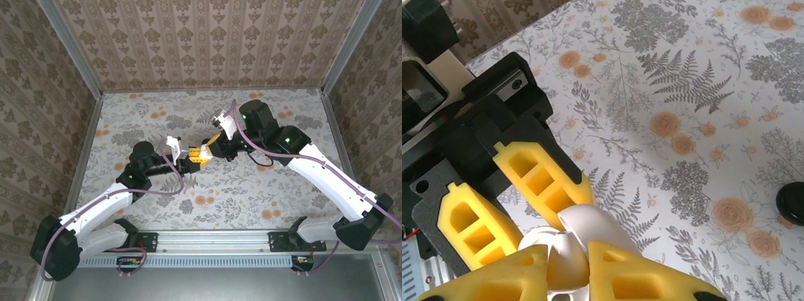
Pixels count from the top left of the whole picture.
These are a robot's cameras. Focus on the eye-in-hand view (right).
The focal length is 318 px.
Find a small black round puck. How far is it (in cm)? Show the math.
Pixel: (797, 202)
Opposite edges: (797, 181), (797, 225)
Apparent size = 225 − 181 = 44 px
Real size ≈ 4.7 cm
Distance = focal length × real size ÷ apparent size = 318 × 4.7 ÷ 44 = 34.0 cm
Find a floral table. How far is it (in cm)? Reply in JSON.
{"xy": [691, 90], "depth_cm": 46.4}
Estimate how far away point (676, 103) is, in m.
0.462
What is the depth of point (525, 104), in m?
0.171
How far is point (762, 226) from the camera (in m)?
0.353
